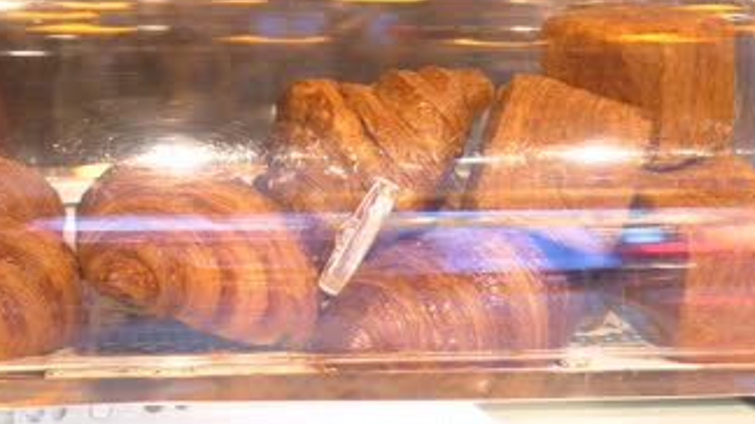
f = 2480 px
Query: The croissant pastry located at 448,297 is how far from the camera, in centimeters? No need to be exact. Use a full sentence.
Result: The distance between the lens and the croissant pastry located at 448,297 is 127 centimeters.
